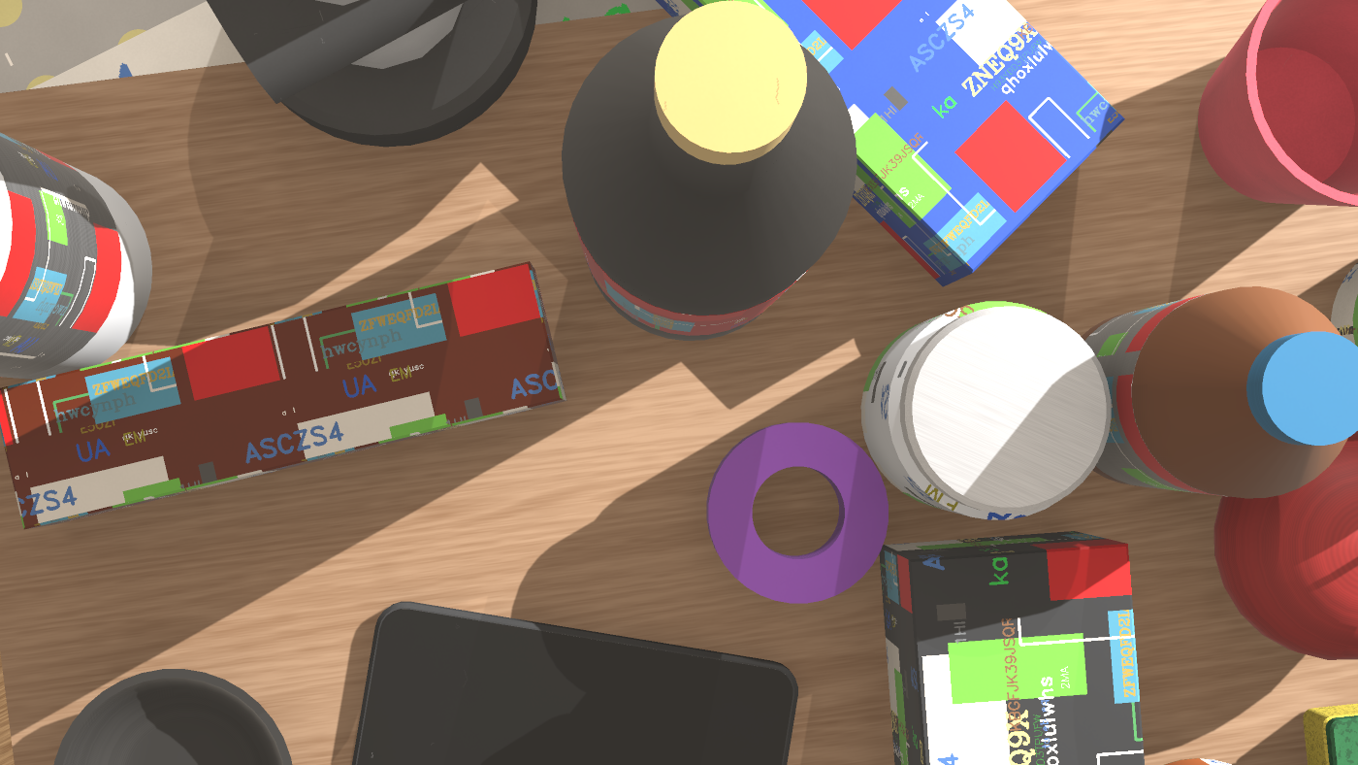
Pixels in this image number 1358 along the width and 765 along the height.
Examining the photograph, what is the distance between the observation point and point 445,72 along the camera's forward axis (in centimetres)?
63.9

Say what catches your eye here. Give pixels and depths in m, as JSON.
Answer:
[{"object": "box", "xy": [278, 395], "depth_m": 0.634}, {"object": "bottle", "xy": [706, 169], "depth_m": 0.403}]

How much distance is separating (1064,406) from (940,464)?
0.042 metres

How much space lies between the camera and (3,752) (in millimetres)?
1544

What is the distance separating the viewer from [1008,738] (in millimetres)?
597

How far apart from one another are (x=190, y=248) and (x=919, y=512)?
27.3 cm

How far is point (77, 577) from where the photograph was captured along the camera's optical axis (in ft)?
2.189

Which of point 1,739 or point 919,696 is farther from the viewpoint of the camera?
point 1,739

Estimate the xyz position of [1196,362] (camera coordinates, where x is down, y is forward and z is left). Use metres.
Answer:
(-0.006, 0.537, -0.146)

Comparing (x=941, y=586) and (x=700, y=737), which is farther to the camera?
(x=700, y=737)

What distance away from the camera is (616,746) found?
0.661 m

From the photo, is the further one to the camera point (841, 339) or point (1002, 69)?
point (841, 339)

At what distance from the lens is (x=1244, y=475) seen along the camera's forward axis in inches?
21.27

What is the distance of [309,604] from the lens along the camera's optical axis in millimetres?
669

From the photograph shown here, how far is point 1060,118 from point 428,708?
0.292 meters

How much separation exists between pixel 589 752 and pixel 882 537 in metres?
0.126

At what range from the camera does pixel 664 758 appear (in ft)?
2.171

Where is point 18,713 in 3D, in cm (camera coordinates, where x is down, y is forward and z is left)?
(11.6, 66.6, 23.1)
